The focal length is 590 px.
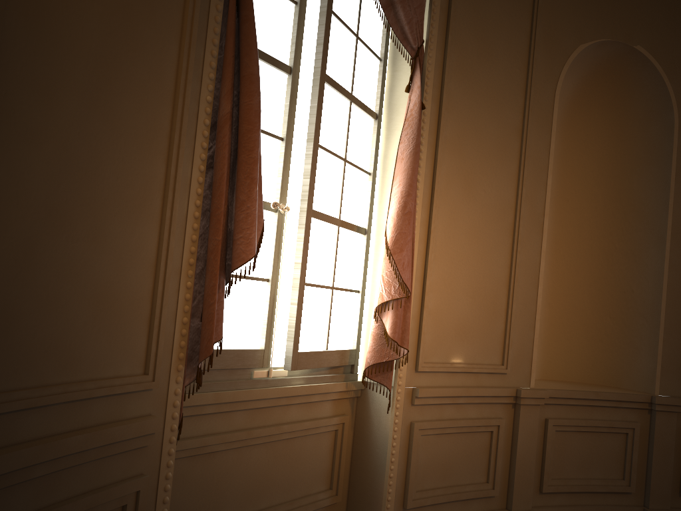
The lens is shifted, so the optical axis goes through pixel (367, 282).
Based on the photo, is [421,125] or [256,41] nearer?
[256,41]

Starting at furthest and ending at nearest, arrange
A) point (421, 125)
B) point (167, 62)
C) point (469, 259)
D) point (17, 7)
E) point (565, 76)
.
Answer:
point (565, 76), point (469, 259), point (421, 125), point (167, 62), point (17, 7)

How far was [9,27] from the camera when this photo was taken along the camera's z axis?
4.16ft

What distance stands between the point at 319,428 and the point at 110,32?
6.51 ft

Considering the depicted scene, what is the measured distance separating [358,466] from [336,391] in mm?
481

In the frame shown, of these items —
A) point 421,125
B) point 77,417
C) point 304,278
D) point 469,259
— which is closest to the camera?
point 77,417

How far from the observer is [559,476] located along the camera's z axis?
3.65 metres

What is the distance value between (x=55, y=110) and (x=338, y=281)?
1.68m

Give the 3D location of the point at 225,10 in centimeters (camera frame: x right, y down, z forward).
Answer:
(-50, -95, 206)

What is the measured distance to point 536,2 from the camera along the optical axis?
3.53 m

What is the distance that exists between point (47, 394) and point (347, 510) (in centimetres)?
207

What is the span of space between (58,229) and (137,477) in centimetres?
79

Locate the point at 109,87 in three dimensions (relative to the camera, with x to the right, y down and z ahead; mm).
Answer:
(-691, -522, 1577)

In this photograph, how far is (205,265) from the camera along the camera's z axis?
209 cm

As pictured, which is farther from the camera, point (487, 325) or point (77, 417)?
point (487, 325)

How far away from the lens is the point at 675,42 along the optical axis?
391cm

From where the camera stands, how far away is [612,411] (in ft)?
12.4

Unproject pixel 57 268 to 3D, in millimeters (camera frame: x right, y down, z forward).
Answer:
(-767, -35, 1457)

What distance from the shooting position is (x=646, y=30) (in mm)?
3869

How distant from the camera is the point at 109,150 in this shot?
1.59 metres

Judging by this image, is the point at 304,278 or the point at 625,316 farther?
the point at 625,316

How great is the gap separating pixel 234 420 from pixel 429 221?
141cm

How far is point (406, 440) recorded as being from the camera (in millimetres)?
3062
